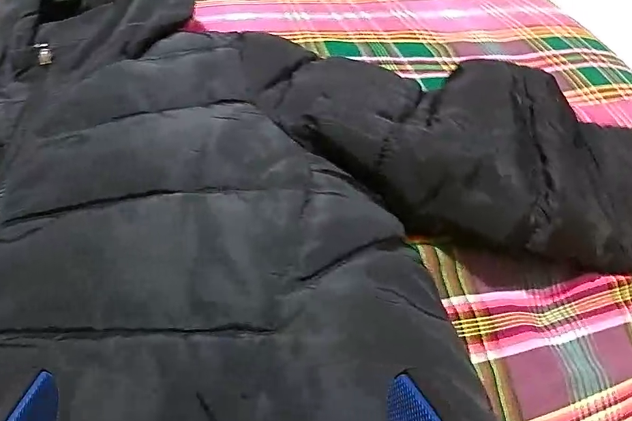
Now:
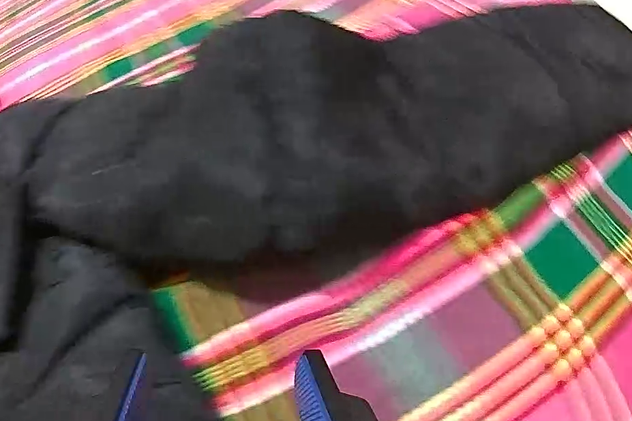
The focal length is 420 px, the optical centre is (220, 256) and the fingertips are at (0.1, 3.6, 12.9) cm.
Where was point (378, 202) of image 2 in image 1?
[579, 240]
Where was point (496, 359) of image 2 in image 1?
[630, 382]
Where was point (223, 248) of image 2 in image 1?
[490, 229]
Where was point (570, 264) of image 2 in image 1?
out of view
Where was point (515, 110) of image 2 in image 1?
out of view
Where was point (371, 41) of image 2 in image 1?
[576, 119]
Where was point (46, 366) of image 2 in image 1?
[323, 265]
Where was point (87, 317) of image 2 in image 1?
[368, 236]
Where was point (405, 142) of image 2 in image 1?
[599, 204]
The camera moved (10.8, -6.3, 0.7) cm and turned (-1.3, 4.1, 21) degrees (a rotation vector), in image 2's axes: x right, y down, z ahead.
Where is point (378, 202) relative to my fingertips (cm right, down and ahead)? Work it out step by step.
Same point in image 1: (579, 240)
Lens distortion: too large to triangulate
Depth by eye ≈ 18.0 cm
Right of the camera ≈ 7.2 cm
Down from the camera ≈ -2.4 cm
Offset = (right, down, depth) − fingertips = (7.2, -2.4, 18.0) − (0.1, 3.6, 12.9) = (7.1, -6.0, 5.1) cm
Would the fingertips close on that exact spot? no
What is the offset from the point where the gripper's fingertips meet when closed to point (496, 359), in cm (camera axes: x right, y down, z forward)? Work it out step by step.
Same point in image 1: (630, 382)
Lens distortion: too large to triangulate
Depth by eye ≈ 15.0 cm
Right of the camera ≈ 12.0 cm
Down from the camera ≈ 4.5 cm
Offset = (right, down, depth) − fingertips = (12.0, 4.5, 15.0) − (0.1, 3.6, 12.9) = (11.9, 0.9, 2.1) cm
Would the fingertips close on that exact spot? no
